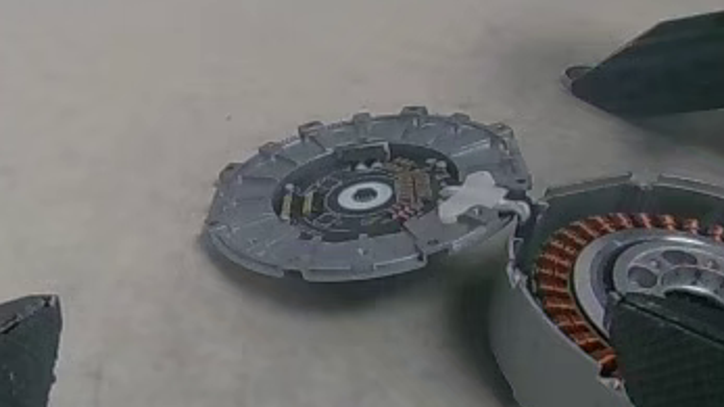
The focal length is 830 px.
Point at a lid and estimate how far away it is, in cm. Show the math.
Location: (336, 203)
Edge pixels: (207, 227), (525, 165)
Size in pixels = sqrt((525 - 207)**2 + (227 - 165)**2) = 324 px
Actual size ~ 8.0 cm
Distance from the camera = focal length * actual size / size in pixels = 830 * 8.0 / 324 = 20.5 cm
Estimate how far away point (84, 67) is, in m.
0.296
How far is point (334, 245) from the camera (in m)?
0.193
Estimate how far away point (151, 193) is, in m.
0.235
